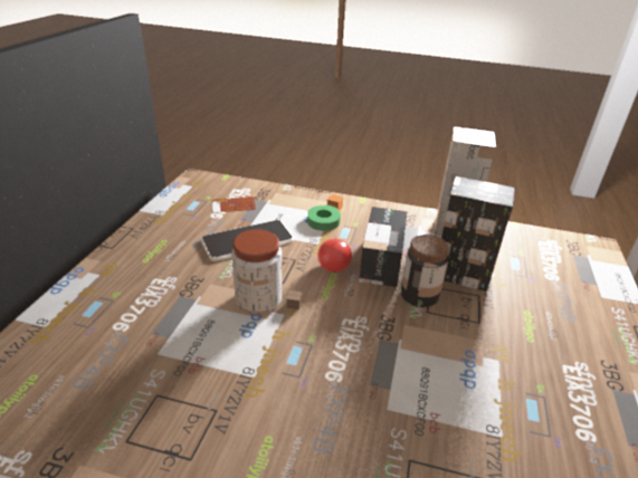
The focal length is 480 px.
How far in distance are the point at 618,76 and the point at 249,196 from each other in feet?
6.589

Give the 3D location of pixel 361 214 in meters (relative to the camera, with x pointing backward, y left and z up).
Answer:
(-0.993, -0.088, 0.050)

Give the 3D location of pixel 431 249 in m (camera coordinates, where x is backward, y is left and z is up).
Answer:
(-0.718, -0.170, -0.016)

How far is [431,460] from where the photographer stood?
0.558m

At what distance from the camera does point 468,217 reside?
0.745 meters

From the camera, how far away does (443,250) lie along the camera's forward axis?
0.717 m

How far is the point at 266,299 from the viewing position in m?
0.727

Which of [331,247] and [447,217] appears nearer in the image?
[447,217]

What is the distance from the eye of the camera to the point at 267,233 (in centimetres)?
72.3

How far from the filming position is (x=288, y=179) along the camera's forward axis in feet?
8.389

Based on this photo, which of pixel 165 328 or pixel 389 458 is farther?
pixel 165 328

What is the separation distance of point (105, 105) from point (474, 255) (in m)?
0.734

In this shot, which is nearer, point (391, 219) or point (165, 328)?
point (165, 328)

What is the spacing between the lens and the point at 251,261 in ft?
2.249

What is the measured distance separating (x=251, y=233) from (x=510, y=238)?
1.724 ft

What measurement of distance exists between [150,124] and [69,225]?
1.003 feet

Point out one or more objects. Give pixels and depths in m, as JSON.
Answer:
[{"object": "box", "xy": [475, 230], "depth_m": 0.753}, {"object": "card", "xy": [234, 204], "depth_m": 1.006}, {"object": "jar", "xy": [425, 270], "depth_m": 0.721}]

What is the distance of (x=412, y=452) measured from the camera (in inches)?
22.27
